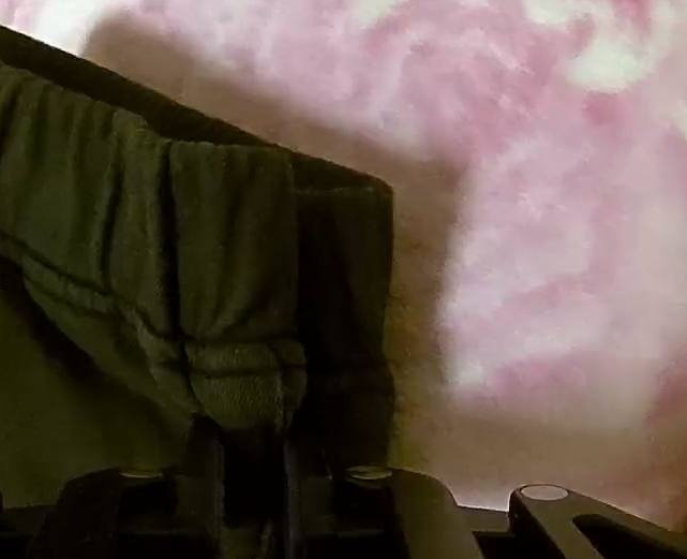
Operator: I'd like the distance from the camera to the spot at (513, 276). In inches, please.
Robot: 6.8 in, roughly.
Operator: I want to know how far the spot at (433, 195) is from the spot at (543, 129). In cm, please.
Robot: Somewhere around 3.0 cm.
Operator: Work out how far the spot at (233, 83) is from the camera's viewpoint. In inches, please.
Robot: Around 8.7 in.
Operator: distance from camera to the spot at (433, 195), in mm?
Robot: Somewhere near 185 mm.
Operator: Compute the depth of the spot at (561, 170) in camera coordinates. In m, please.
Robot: 0.172 m from the camera.
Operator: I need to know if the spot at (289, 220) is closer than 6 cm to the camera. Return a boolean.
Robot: False
